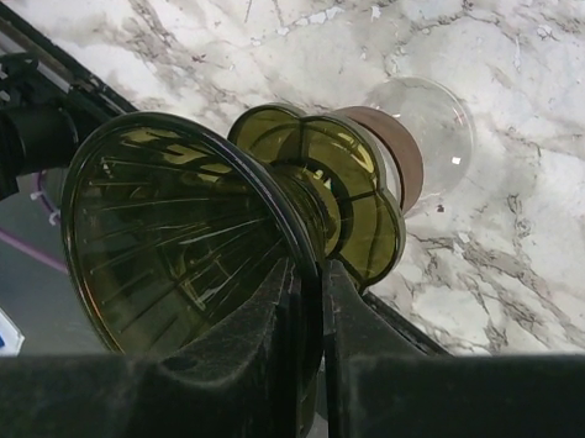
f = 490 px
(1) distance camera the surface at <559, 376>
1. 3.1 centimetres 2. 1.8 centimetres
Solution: 1.
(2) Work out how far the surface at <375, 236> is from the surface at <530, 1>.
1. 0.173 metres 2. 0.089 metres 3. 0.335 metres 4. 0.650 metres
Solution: 1.
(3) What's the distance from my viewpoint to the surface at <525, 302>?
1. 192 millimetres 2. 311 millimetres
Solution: 2.
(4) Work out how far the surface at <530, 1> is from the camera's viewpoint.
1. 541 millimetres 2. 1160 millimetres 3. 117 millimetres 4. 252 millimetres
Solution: 4.
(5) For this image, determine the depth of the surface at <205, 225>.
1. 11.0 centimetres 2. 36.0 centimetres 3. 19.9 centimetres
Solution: 3.
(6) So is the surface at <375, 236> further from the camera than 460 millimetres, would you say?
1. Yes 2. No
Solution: 2.
